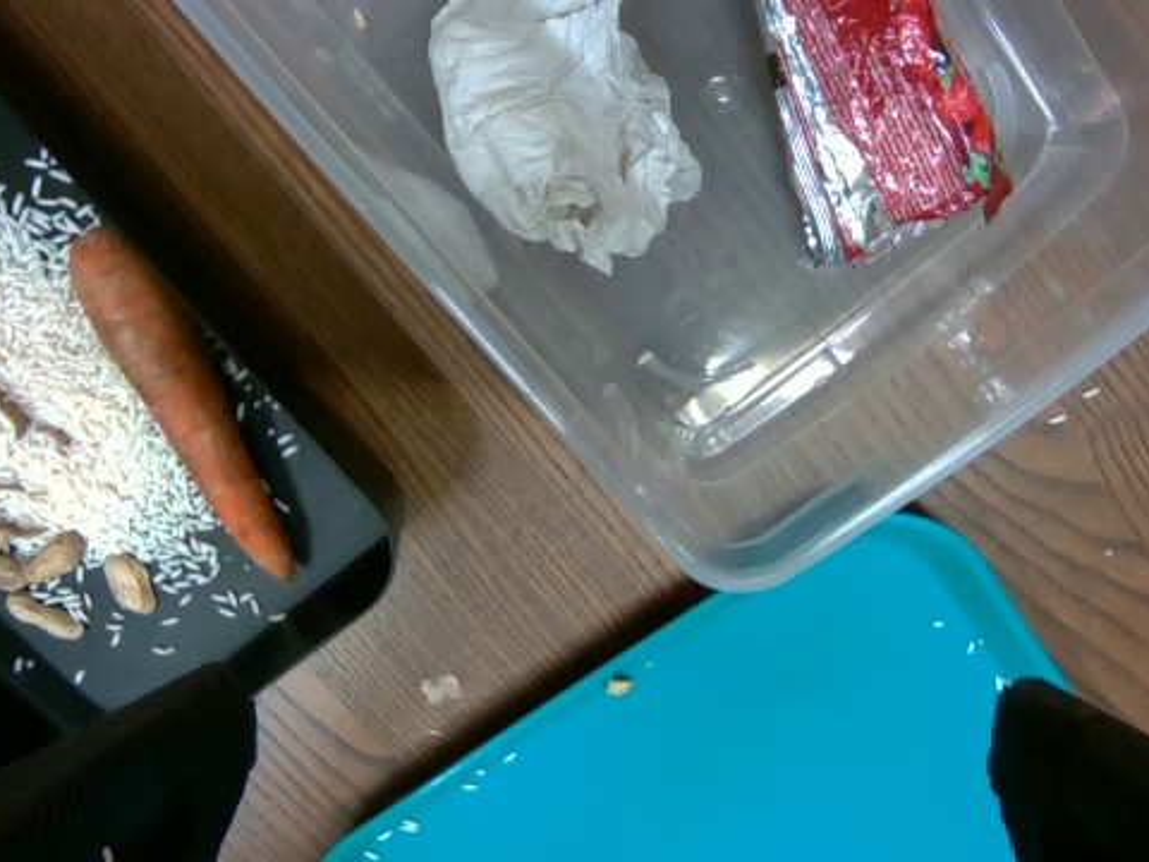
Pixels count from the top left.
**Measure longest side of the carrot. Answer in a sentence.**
I'd guess 5 inches.

